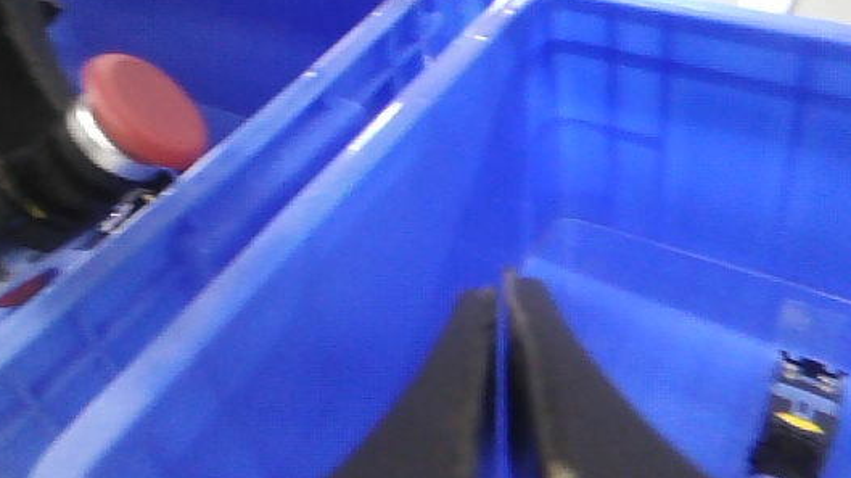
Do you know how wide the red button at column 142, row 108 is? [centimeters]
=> 3.8 centimeters
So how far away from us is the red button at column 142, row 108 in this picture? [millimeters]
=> The red button at column 142, row 108 sits about 217 millimeters away.
